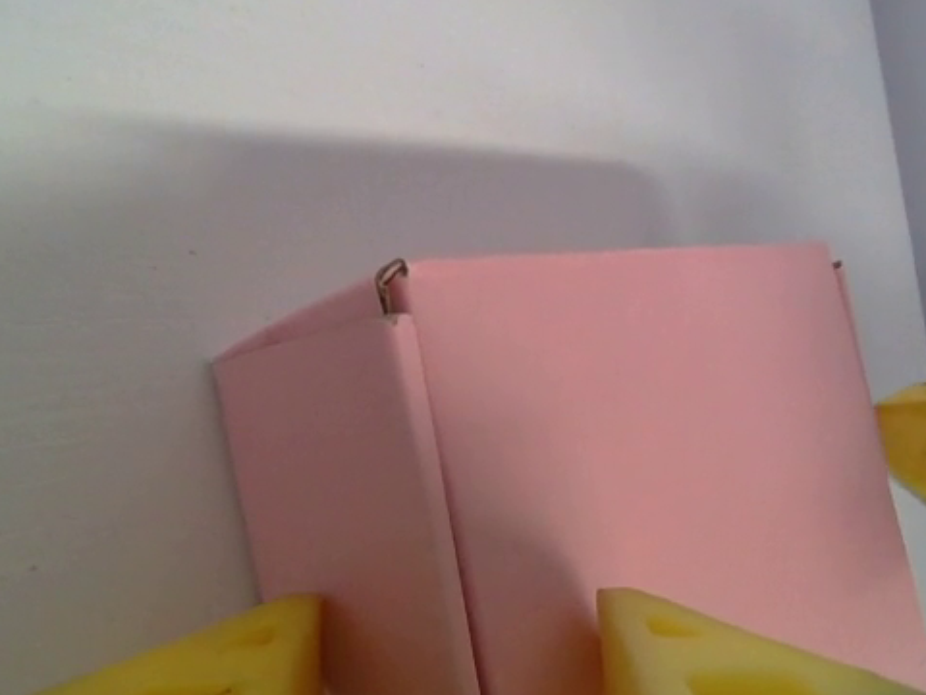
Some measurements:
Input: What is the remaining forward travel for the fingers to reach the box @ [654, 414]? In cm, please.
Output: 3.2cm
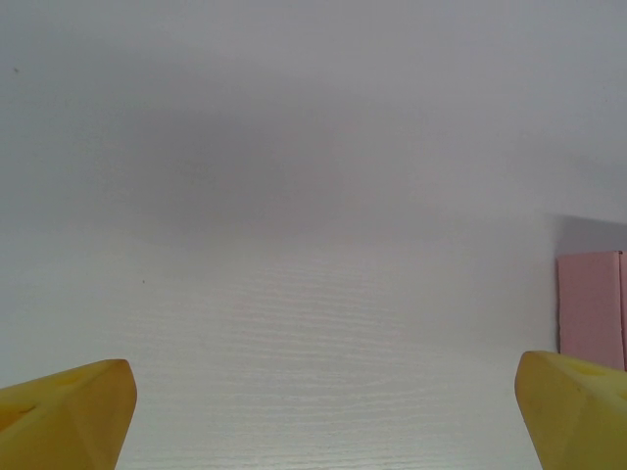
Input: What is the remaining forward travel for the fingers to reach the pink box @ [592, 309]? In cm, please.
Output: 12.1cm
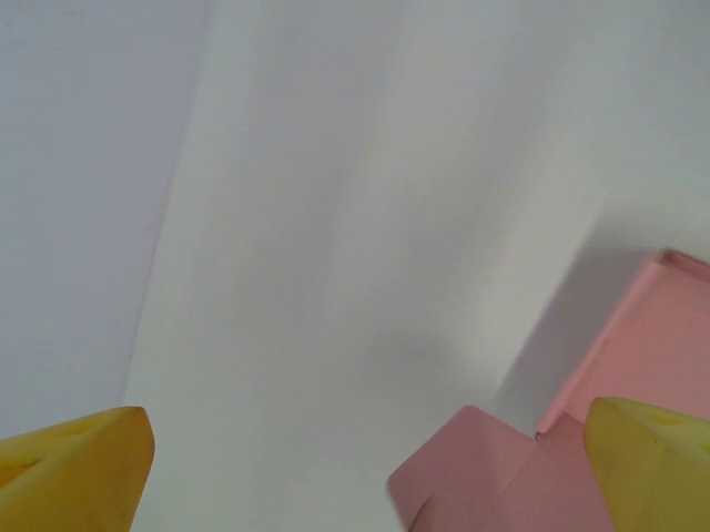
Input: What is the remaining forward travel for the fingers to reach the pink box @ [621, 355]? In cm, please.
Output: 11.8cm
